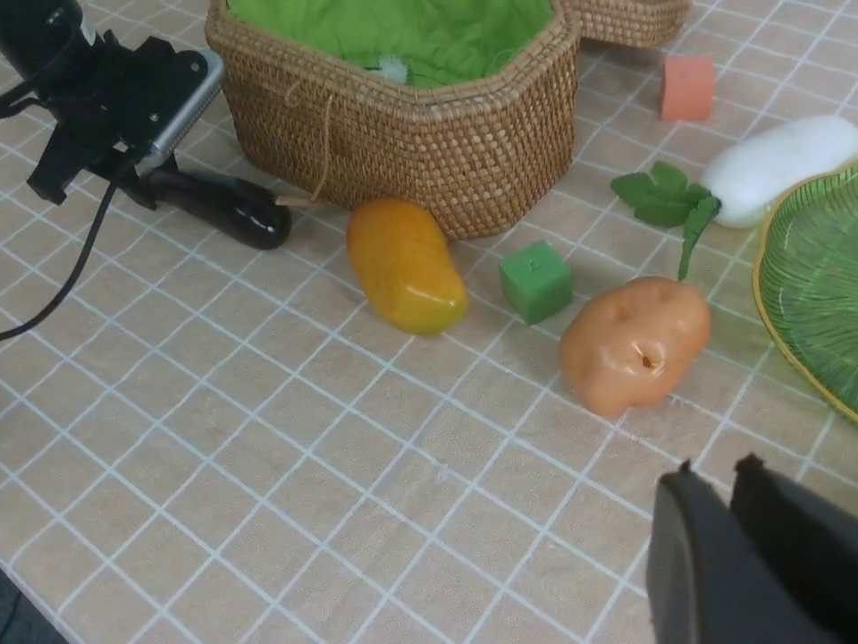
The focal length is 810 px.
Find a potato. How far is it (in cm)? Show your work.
Location: (634, 344)
Edges: (565, 378), (710, 311)
Size in the image = sqrt((710 - 565)^2 + (378 - 311)^2) = 160 px
Physical size: about 9.0 cm
Depth = focal length * physical size / size in the image = 810 * 9.0 / 160 = 45.6 cm
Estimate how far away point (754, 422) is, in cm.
47.3
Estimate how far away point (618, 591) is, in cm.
42.4
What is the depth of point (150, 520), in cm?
48.4
